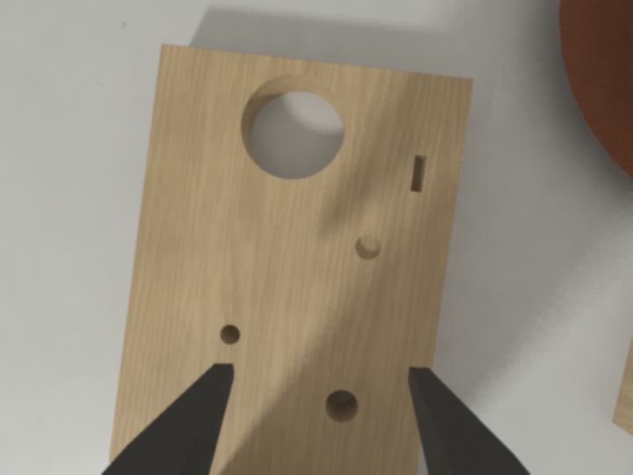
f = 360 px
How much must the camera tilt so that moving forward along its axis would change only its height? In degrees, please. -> 3
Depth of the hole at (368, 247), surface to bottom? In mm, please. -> 3
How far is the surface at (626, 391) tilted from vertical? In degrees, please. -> 0
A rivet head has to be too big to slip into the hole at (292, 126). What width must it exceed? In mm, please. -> 52
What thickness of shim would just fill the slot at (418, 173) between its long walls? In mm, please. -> 5
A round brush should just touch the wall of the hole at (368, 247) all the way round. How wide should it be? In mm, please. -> 12
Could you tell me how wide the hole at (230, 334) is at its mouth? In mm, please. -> 10
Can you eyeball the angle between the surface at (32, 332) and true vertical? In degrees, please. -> 90
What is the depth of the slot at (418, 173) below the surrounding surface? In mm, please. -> 9
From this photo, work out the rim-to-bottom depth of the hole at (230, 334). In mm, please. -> 13
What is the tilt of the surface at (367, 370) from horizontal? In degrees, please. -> 0
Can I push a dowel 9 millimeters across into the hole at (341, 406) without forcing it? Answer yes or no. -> Yes.
